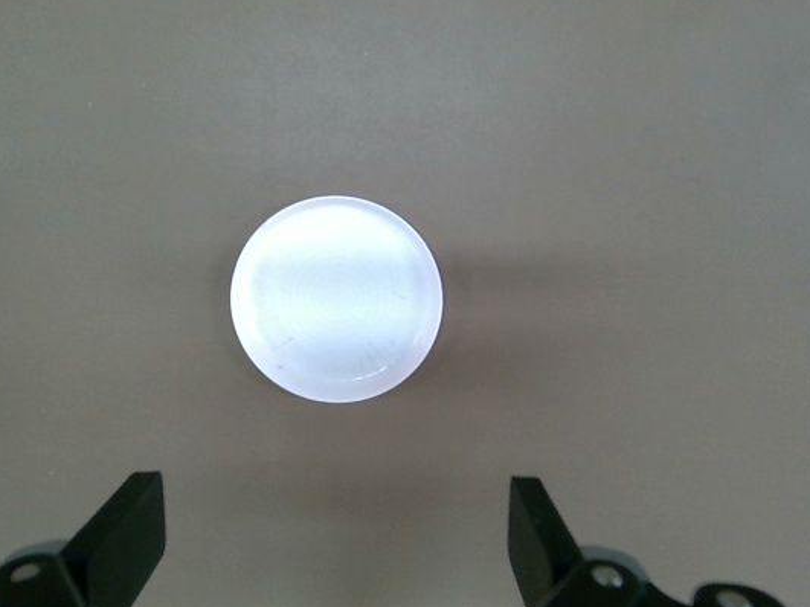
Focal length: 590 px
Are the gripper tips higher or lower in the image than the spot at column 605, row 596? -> Higher.
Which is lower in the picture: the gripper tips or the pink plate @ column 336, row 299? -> The gripper tips.
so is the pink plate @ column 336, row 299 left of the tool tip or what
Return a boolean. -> True
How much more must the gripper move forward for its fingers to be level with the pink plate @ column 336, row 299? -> ~37.1 cm.
